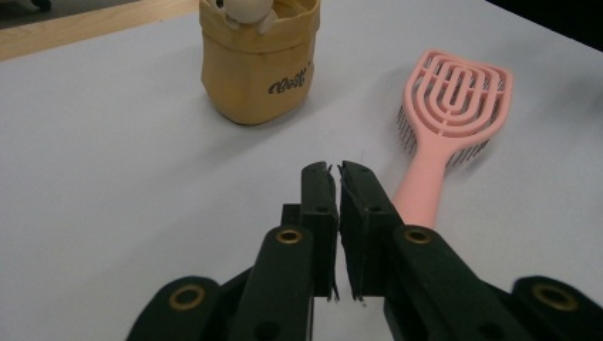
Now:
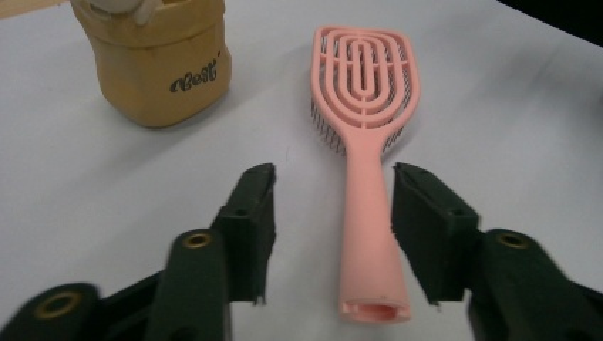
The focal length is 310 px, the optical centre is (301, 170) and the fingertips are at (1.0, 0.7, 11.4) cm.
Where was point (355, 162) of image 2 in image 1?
[423, 161]
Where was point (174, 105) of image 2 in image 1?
[267, 106]
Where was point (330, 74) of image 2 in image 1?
[424, 86]
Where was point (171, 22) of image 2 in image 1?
[283, 33]
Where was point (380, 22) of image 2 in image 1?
[451, 45]
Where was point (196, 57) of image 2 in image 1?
[294, 64]
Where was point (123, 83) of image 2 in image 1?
[230, 83]
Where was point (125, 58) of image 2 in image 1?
[240, 62]
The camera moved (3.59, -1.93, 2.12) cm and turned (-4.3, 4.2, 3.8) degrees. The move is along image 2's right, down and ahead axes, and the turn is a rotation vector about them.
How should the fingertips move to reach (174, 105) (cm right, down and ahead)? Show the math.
Match in image 1: (267, 106)
Lens distortion: small
Corrected for the turn = (267, 106) rotated by (4.3, -4.2, -3.8) degrees = (238, 84)
Disparity in x = 238 - 174 = 64 px
Pixels from centre = 238 - 301 = -63 px
Depth = (focal length * move right - pixels from centre * move ahead) / disparity = (310 * 3.59 - (-63) * 2.12) / 64 = (1112.9 - (-133.56)) / 64 = 1246.46 / 64 = 19.5 cm
Right of the camera = (x - centre x) * depth / focal length = (174 - 301) * 19.5 / 310 = -8.0 cm
Down from the camera = (y - centre y) * depth / focal length = (105 - 170) * 19.5 / 310 = -4.1 cm
From the fingertips = (right, down, depth) - fingertips = (-8.0, -4.1, 19.5) - (1.0, 0.7, 11.4) = (-9.0, -4.8, 8.1) cm
Between the fingers? no
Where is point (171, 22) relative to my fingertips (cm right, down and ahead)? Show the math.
Match in image 1: (283, 33)
Lens distortion: small
Corrected for the turn = (283, 33) rotated by (4.3, -4.2, -3.8) degrees = (249, 5)
Disparity in x = 249 - 171 = 78 px
Pixels from centre = 249 - 301 = -52 px
Depth = (focal length * move right - pixels from centre * move ahead) / disparity = (310 * 3.59 - (-52) * 2.12) / 78 = (1112.9 - (-110.24)) / 78 = 1223.14 / 78 = 15.7 cm
Right of the camera ~ -6.6 cm
Down from the camera ~ -7.6 cm
From the fingertips = (right, down, depth) - fingertips = (-6.6, -7.6, 15.7) - (1.0, 0.7, 11.4) = (-7.6, -8.3, 4.3) cm
Between the fingers? no
